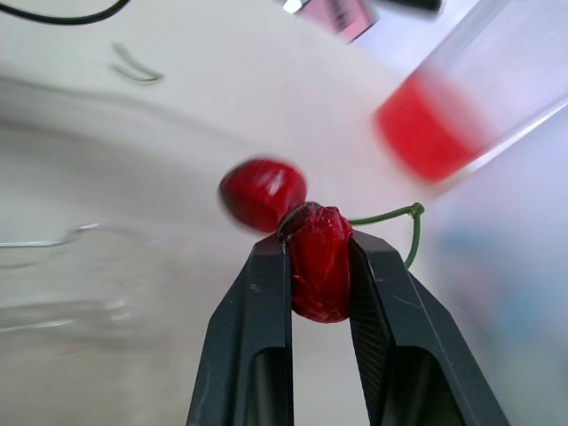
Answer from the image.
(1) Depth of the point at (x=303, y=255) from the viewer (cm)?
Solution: About 8 cm from the camera.
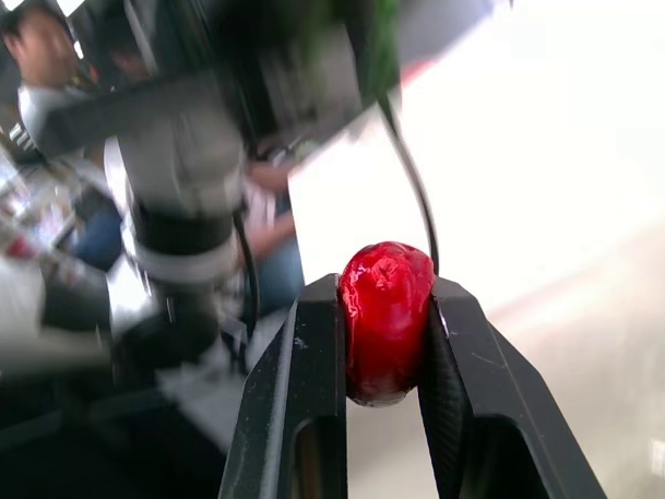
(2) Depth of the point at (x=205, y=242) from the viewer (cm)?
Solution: About 24 cm from the camera.
